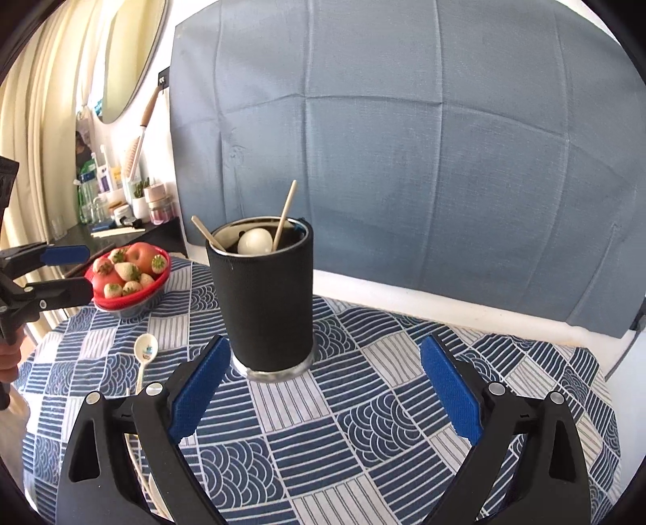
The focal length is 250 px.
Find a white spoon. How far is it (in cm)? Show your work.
Position in the image: (254, 241)
Edges: (238, 241), (273, 241)
Size in the image = 273 - 238 = 35 px
Actual size ~ 4.0 cm
Distance = focal length * actual size / size in the image = 250 * 4.0 / 35 = 28.6 cm
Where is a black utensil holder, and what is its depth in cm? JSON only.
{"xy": [265, 299], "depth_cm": 21.5}
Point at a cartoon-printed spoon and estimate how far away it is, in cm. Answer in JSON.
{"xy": [145, 351], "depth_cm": 27.5}
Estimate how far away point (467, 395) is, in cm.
6.5
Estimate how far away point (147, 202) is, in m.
0.510
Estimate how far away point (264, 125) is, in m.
0.371
